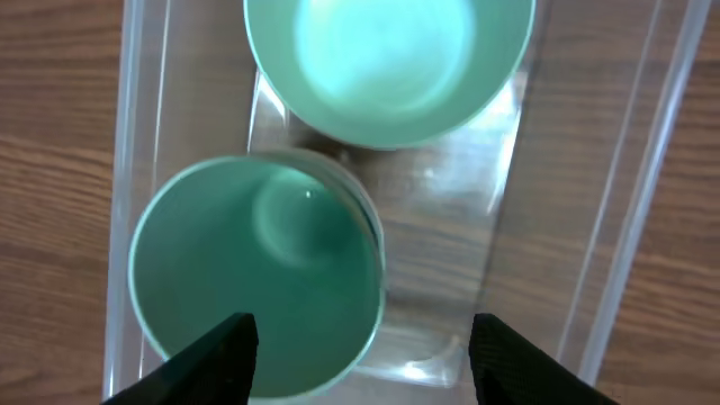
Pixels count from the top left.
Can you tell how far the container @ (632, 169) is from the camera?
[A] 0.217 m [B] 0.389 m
A
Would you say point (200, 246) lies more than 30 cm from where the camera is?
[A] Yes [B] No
B
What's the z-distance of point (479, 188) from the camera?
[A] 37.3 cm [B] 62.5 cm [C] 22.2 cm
C
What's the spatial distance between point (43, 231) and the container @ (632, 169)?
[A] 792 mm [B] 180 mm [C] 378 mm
C
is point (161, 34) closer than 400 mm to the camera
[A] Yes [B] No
A
